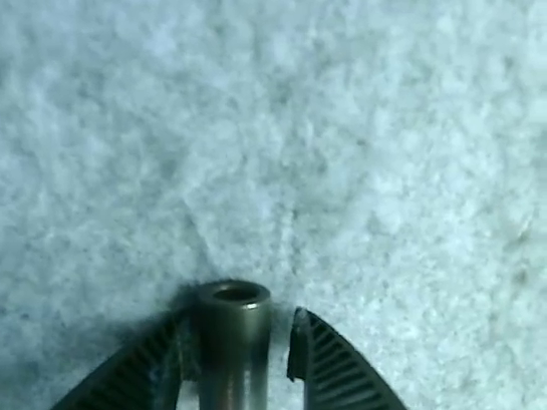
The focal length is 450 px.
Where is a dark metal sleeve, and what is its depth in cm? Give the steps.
Position in the image: (233, 309)
Opposite edges: (199, 356), (267, 356)
Size in pixels = 267 - 199 = 68 px
True size ≈ 1.7 cm
Distance = focal length · true size / size in pixels = 450 · 1.7 / 68 = 11.2 cm
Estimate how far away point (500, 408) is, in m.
0.164
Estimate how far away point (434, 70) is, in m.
0.125
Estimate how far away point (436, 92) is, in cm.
12.6
